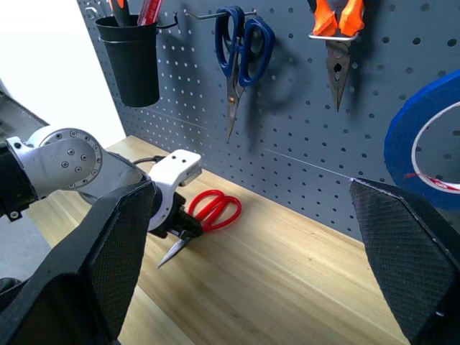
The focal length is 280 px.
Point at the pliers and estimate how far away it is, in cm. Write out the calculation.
Position in the image: (326, 29)
Edges: (336, 19), (336, 110)
Size in the image = 110 - 19 = 91 px
True size: about 8.2 cm
Distance from the camera = focal length * true size / size in the image = 280 * 8.2 / 91 = 25.2 cm
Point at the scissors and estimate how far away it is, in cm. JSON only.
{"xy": [238, 78], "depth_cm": 33.7}
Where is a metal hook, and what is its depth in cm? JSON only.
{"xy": [253, 12], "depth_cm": 30.6}
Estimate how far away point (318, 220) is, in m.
0.423
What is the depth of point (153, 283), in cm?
39.0
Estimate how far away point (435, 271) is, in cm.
6.2
